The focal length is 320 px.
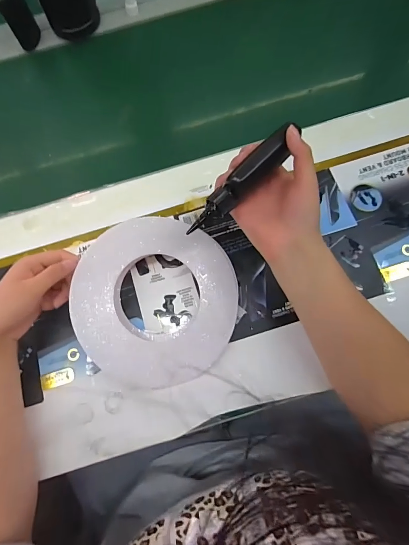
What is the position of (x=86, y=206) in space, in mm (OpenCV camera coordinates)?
(-173, -99, 452)

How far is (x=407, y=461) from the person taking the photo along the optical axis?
1.055 ft

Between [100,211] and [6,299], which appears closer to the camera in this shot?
[6,299]

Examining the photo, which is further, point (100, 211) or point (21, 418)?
point (100, 211)

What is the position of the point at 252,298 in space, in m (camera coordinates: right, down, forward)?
(0.060, 0.030, 0.422)

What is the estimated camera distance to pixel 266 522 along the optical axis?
305 mm

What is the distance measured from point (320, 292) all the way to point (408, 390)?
131 mm

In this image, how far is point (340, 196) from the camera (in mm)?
453

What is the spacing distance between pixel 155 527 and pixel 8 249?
372 mm

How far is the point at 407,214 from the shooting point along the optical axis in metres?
0.45

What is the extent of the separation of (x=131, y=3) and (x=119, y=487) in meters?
0.78

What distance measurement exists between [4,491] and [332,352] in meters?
0.37

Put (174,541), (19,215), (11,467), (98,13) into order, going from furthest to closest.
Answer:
(98,13), (19,215), (11,467), (174,541)

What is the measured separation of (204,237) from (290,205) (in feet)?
0.47

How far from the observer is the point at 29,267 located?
1.129 ft

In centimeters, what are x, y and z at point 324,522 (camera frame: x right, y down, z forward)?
(9.5, 19.9, 28.5)

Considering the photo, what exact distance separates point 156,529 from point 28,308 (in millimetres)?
250

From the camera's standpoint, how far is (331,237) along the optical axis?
0.44 meters

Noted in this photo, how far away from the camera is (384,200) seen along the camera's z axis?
0.45 m

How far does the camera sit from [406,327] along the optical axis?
0.56 meters

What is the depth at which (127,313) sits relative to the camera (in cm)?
41.0

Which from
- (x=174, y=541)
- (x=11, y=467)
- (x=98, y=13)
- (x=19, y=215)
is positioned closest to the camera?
(x=174, y=541)

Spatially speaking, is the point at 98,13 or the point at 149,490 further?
the point at 98,13
